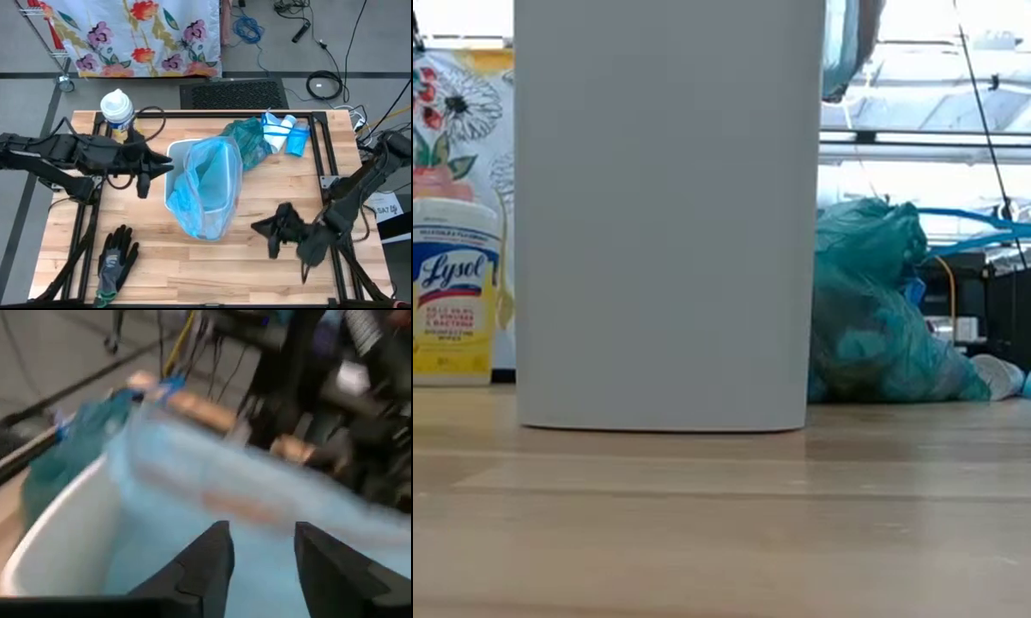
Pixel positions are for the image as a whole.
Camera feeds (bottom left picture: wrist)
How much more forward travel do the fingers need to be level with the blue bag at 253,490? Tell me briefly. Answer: About 15.2 centimetres.
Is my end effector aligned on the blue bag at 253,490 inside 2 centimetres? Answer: no
